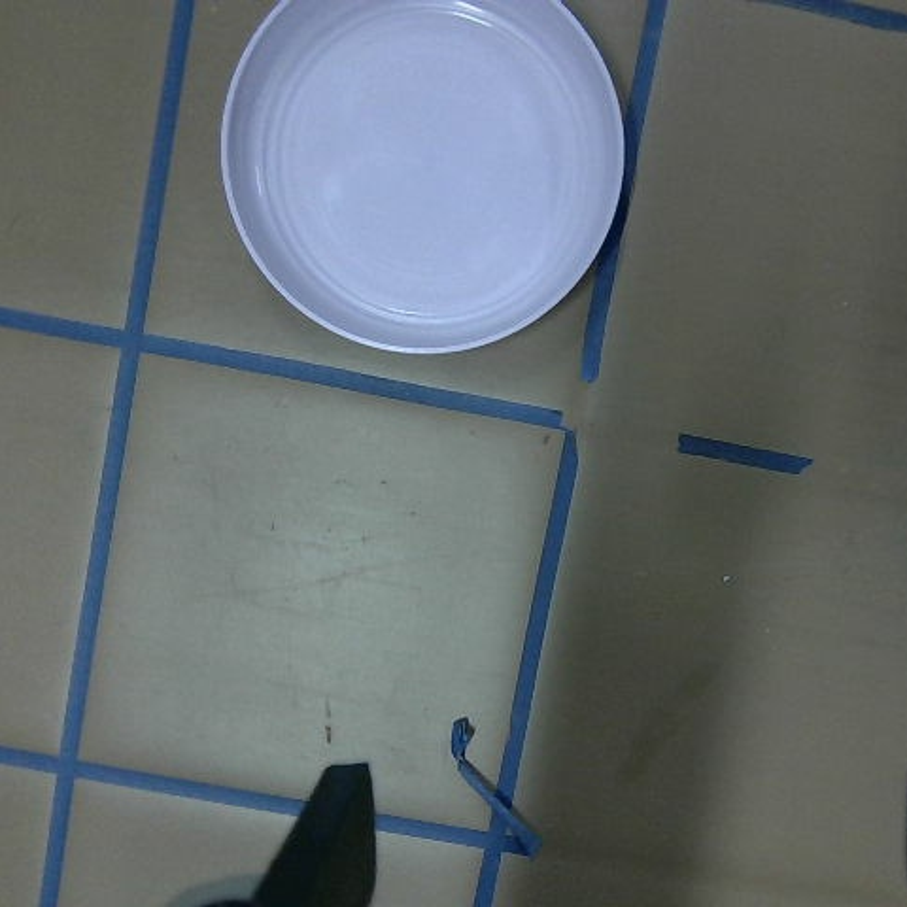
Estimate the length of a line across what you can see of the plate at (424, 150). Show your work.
Physical span ~ 19.8 cm
Opposite edges: (223, 176), (620, 176)
Span in pixels = 620 - 223 = 397 px
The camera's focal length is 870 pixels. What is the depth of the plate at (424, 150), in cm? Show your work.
Distance = focal length * physical span / span in pixels = 870 * 19.8 / 397 = 43.4 cm
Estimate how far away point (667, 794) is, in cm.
49.3
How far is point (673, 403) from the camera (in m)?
0.473
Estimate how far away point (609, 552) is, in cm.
48.0
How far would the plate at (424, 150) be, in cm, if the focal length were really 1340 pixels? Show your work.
Distance = focal length * physical span / span in pixels = 1340 * 19.8 / 397 = 66.8 cm
